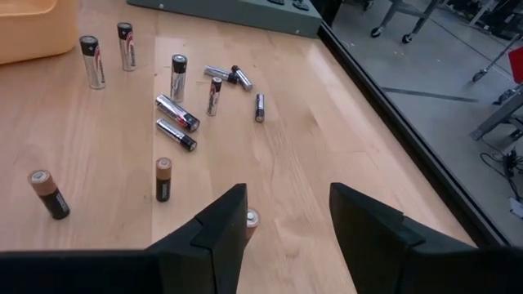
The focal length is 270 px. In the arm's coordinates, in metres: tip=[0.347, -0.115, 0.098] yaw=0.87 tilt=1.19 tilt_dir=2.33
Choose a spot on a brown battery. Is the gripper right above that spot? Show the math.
Brown battery: pixel (253, 216)
Spot straight below the gripper: (236, 284)
Offset right in the image ≈ -0.002 m
Offset up in the image ≈ 0.022 m
Image right, in the arm's axes = (cos(yaw), sin(yaw)) = (cos(0.87), sin(0.87)) = (0.645, 0.764)
Image up, in the arm's axes = (-sin(yaw), cos(yaw)) = (-0.764, 0.645)
Move = offset right · image right + offset up · image up = -0.002 · (0.645, 0.764) + 0.022 · (-0.764, 0.645) = (-0.018, 0.013) m
New position = tip + move = (0.347, -0.115) + (-0.018, 0.013) = (0.329, -0.102) m
Distance to move = √((-0.018)² + 0.013²) = 0.022 m
Lined up (within 0.02 m)? 0.022 ≥ 0.02, so no
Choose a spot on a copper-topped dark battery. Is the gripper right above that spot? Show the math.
Copper-topped dark battery: pixel (164, 163)
Spot straight below the gripper: (236, 284)
Offset right in the image ≈ -0.062 m
Offset up in the image ≈ 0.055 m
Image right, in the arm's axes = (cos(yaw), sin(yaw)) = (cos(0.87), sin(0.87)) = (0.645, 0.764)
Image up, in the arm's axes = (-sin(yaw), cos(yaw)) = (-0.764, 0.645)
Move = offset right · image right + offset up · image up = -0.062 · (0.645, 0.764) + 0.055 · (-0.764, 0.645) = (-0.082, -0.012) m
New position = tip + move = (0.347, -0.115) + (-0.082, -0.012) = (0.265, -0.127) m
Distance to move = √((-0.082)² + (-0.012)²) = 0.083 m
Lined up (within 0.02 m)? 0.083 ≥ 0.02, so no
